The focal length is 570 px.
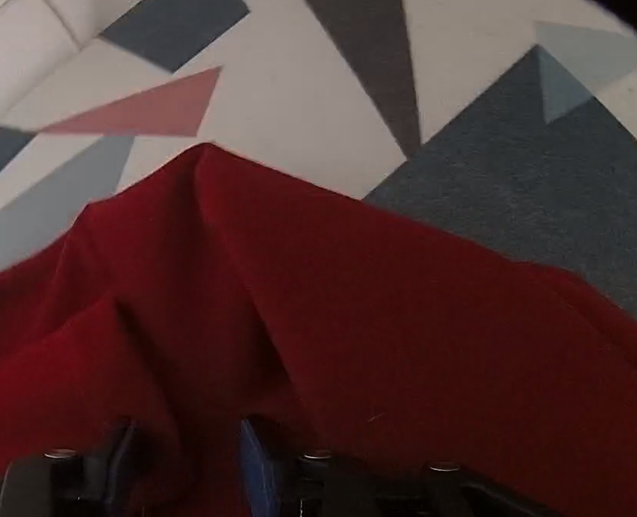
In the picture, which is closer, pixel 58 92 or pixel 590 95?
pixel 590 95

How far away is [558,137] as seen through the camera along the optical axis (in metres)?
0.218

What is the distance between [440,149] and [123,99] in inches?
7.85

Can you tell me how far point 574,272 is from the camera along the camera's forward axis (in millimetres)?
186

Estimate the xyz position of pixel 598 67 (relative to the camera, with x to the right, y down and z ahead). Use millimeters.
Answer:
(131, -85, 229)

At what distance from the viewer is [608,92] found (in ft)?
0.724

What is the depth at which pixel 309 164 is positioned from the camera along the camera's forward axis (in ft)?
0.823

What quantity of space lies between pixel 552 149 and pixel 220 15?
0.747 feet

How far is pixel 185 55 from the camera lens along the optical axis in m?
0.332

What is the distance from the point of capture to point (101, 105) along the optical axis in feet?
1.097

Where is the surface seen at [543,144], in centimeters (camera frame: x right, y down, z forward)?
(9.3, -4.6, 21.8)

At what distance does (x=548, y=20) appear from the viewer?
0.254m

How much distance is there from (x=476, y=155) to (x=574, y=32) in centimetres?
9.3

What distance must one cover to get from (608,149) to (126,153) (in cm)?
23.9

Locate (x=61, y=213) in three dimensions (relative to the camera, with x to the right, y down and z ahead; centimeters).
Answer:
(-13.7, -2.6, 28.9)

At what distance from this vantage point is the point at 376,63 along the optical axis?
273 millimetres

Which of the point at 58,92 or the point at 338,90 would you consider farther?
the point at 58,92

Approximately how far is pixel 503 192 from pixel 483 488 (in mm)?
151

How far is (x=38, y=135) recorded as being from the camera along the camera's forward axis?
1.118 ft

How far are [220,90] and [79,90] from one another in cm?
12.1

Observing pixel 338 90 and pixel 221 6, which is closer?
pixel 338 90
